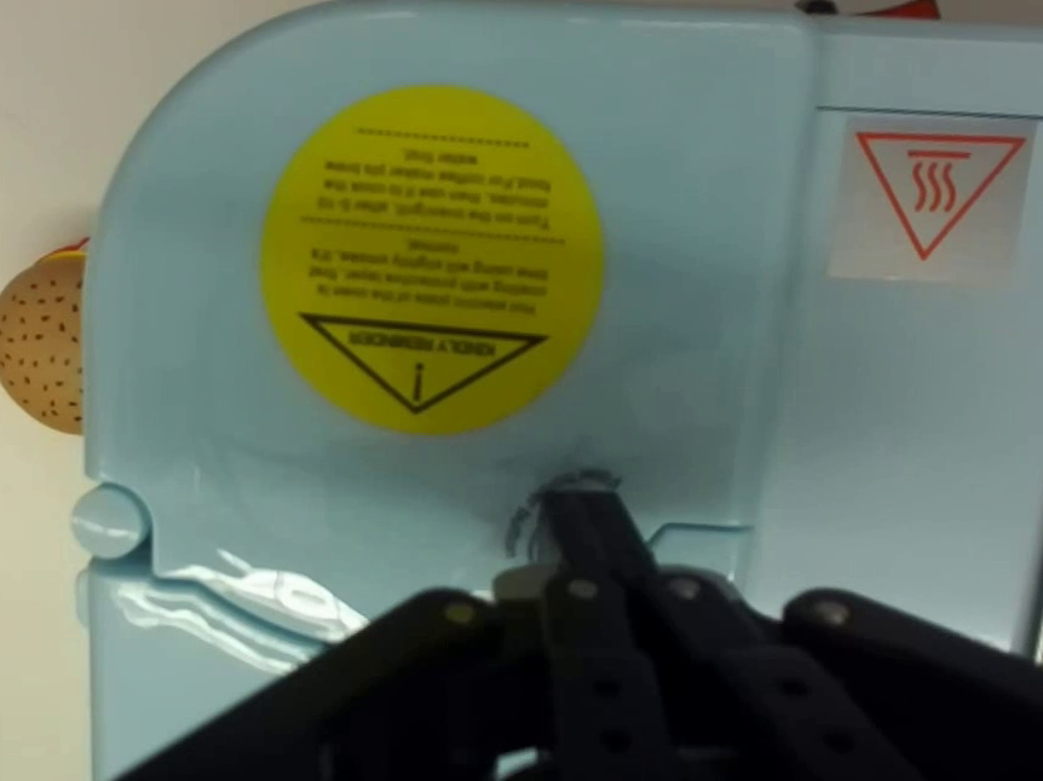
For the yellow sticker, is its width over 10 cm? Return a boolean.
False
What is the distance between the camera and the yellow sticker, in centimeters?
16.6
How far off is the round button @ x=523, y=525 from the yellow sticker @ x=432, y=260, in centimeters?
5.5
